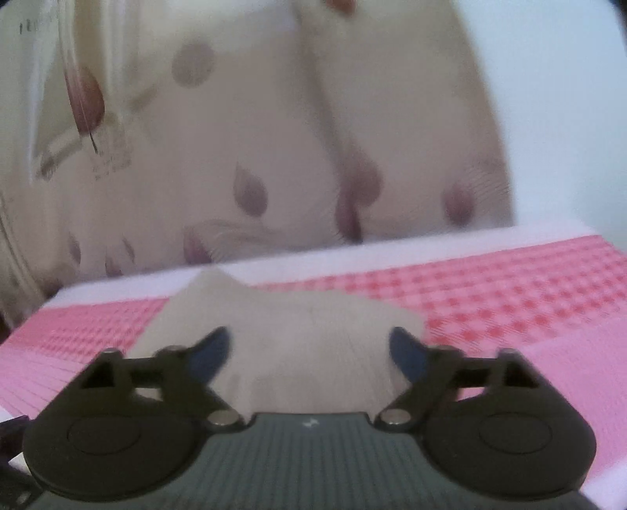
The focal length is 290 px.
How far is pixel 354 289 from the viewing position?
1.024 feet

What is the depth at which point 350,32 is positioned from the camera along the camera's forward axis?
0.871 ft

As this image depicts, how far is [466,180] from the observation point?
1.173 feet

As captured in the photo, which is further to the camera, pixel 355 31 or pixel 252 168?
pixel 252 168

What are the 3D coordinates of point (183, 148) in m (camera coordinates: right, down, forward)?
(-0.199, -0.176, 0.401)

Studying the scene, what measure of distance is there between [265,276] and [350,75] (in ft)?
0.91

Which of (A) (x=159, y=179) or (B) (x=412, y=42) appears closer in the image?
(B) (x=412, y=42)

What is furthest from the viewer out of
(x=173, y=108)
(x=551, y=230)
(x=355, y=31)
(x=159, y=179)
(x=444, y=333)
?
(x=159, y=179)

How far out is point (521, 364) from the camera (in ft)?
0.23

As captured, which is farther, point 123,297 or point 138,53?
point 123,297

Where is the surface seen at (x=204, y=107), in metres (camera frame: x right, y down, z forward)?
(-0.157, -0.225, 0.368)

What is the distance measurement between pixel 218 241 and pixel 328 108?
0.28 metres

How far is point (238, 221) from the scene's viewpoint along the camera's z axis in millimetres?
449

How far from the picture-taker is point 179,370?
0.07 meters

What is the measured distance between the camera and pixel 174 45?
32.0cm

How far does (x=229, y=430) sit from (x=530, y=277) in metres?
0.32

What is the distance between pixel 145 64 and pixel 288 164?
0.30m

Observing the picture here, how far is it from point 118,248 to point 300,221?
1.283 feet

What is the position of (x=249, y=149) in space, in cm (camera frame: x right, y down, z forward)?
(-8.8, -16.0, 39.2)

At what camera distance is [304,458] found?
4.6 cm

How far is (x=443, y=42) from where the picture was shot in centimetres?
27.0

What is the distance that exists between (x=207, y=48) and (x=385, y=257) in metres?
0.39

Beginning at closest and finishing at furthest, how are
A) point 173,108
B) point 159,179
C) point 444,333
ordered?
1. point 444,333
2. point 173,108
3. point 159,179
